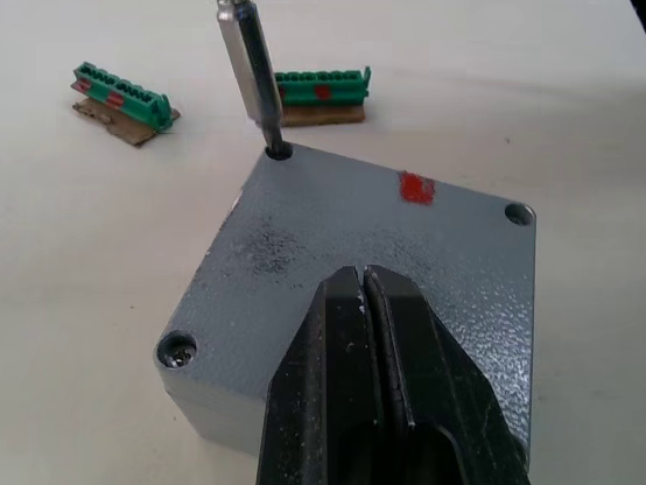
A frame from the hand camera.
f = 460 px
how far apart the spot at (209, 266) and the spot at (279, 359)
a. 2.8 cm
b. 4.5 cm
a.
How far is the spot at (222, 218) from me, looking through this camera?
a. 16.8 cm
b. 29.0 cm
a.
Depth check: which is nearer the camera, the spot at (295, 275) or the spot at (124, 100)?
a. the spot at (295, 275)
b. the spot at (124, 100)
a.
What's the camera's distance to the spot at (344, 324)?
a. 15.6 cm
b. 7.7 cm
c. 31.6 cm
d. 3.8 cm
b.
